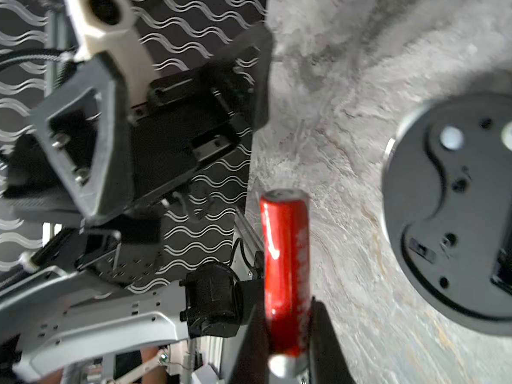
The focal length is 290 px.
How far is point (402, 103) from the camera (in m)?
0.277
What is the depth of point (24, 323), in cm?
30.3
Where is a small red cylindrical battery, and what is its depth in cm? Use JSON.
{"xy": [284, 205], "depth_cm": 7.3}
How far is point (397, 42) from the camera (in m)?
0.288
